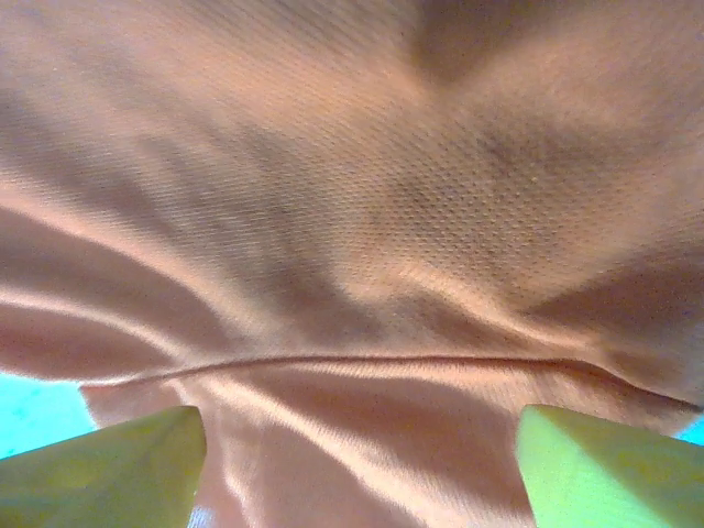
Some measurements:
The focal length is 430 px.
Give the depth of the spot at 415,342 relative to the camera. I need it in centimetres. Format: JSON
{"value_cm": 11.2}
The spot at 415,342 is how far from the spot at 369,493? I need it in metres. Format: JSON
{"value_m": 0.060}
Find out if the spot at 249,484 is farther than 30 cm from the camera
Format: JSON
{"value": false}
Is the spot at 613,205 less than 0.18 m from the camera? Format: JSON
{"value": true}
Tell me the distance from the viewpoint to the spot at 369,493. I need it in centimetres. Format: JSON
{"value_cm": 13.8}
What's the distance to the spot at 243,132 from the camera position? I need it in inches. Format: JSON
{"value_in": 4.0}
